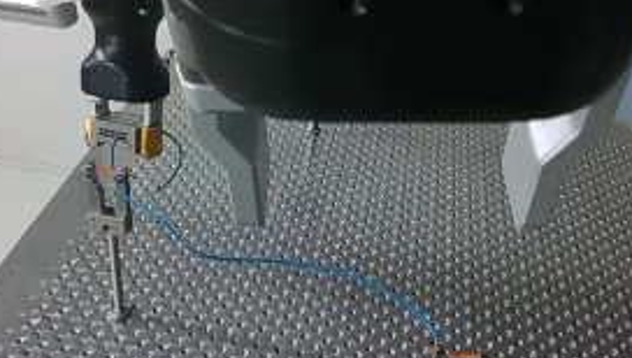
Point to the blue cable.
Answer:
(300, 266)

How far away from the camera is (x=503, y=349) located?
665 mm

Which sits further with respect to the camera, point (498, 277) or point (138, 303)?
point (498, 277)

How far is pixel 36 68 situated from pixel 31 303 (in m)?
1.207

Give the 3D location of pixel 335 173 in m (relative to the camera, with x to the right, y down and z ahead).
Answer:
(0.024, -0.007, 0.866)

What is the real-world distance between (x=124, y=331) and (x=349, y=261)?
0.235 metres

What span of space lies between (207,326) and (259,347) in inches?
2.08

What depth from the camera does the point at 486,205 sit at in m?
0.842

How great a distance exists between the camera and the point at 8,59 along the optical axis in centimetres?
172.3

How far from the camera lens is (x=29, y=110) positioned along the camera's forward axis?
1.806 metres

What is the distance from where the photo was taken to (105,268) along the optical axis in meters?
0.704

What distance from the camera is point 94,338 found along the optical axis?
2.080 feet

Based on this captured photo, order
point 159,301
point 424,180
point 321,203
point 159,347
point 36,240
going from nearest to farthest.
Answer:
1. point 159,347
2. point 159,301
3. point 36,240
4. point 321,203
5. point 424,180

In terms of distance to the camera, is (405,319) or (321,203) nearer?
(405,319)

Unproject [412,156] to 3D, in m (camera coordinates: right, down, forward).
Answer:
(0.125, -0.029, 0.910)

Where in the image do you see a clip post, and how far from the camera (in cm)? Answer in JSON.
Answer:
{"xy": [115, 256], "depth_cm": 61.6}

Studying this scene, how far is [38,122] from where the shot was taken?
1825 millimetres

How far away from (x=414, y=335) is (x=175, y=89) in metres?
0.511

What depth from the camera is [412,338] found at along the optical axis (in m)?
0.666
